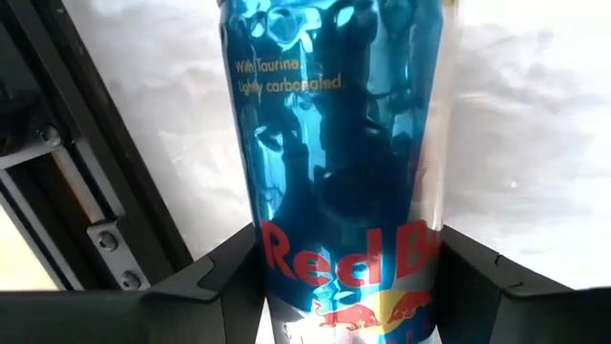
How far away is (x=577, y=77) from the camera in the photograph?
8.7cm

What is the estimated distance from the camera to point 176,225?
0.488 ft

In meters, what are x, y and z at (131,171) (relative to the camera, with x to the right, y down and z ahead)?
(-0.077, -0.002, 0.134)

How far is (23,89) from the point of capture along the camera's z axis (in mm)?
105

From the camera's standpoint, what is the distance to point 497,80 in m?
0.092

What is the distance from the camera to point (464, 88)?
9.6 cm

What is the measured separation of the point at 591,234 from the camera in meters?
0.103

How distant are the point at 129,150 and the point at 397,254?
0.121m

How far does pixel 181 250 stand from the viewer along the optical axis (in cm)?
14.8

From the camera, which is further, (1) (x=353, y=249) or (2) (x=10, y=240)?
(2) (x=10, y=240)

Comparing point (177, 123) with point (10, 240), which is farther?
point (10, 240)

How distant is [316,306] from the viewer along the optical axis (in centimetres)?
7.1

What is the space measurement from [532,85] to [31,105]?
0.538 feet

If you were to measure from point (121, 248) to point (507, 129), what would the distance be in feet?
0.506

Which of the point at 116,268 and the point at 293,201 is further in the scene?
the point at 116,268

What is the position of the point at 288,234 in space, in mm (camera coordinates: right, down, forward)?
(-4, 13, 68)

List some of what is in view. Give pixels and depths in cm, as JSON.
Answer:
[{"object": "blue Red Bull can", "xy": [333, 163], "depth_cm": 6.0}, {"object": "logo", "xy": [277, 258], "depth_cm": 7.2}]

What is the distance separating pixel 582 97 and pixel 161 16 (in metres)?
0.139
